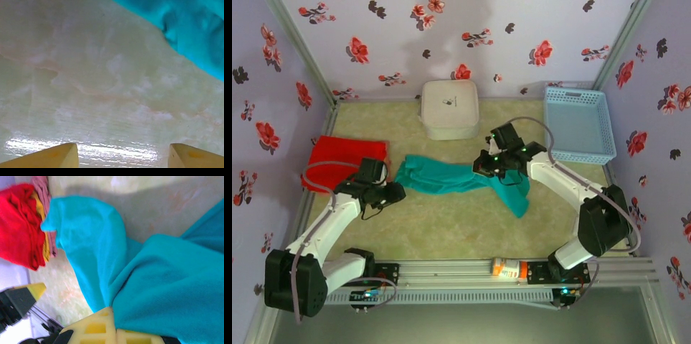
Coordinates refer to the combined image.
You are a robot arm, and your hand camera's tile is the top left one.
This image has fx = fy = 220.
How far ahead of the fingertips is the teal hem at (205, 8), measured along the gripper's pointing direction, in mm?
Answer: 103
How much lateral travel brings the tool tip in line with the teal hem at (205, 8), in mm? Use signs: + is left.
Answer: -62
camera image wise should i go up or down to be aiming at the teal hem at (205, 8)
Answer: up
